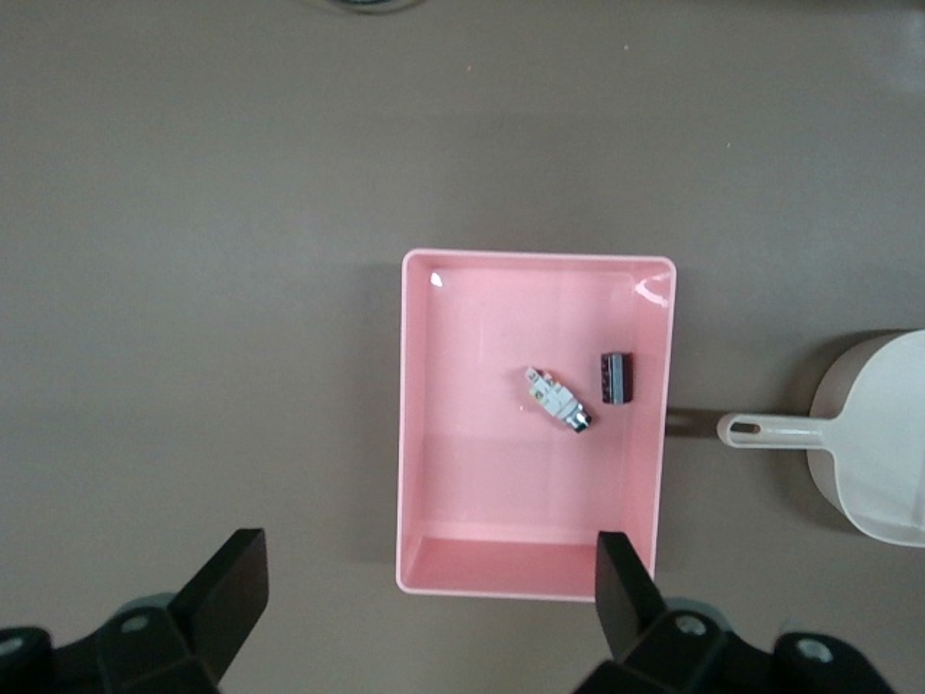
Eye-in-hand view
Projected onto the approach axis, the distance from the fingertips to the white-grey component at pixel x=547, y=391 comes to 41.1 centimetres.
The off-center distance of the white-grey component at pixel x=547, y=391 from the gripper centerline is 9.1 centimetres right.
